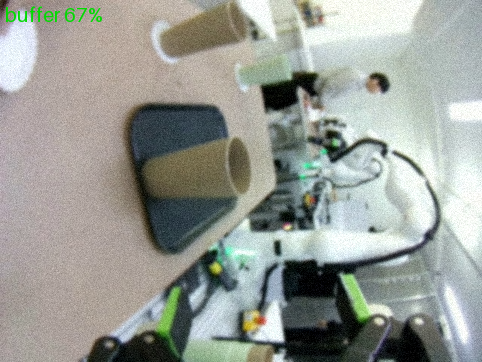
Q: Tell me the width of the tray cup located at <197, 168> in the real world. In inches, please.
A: 2.9 inches
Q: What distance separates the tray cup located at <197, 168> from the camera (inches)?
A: 14.3 inches
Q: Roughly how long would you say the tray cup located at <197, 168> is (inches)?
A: 6.7 inches
